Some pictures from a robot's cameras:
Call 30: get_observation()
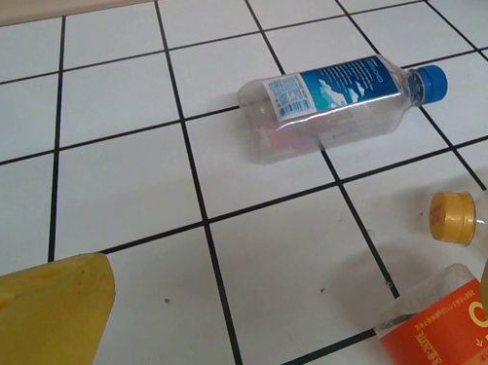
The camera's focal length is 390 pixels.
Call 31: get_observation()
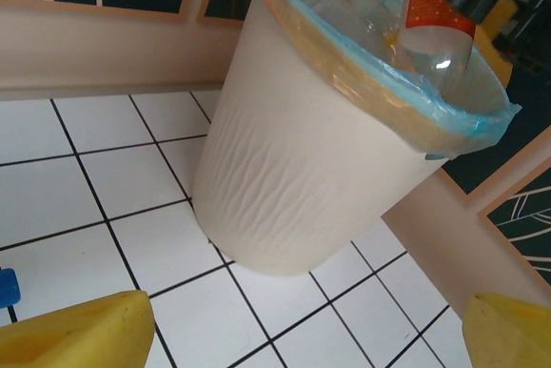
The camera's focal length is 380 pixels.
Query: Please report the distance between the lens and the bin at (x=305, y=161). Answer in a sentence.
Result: The camera is 32.0 cm from the bin at (x=305, y=161).
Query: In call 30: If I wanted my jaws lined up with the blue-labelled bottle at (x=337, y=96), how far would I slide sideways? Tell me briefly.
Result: Roughly 3.0 cm right for the blue-labelled bottle at (x=337, y=96).
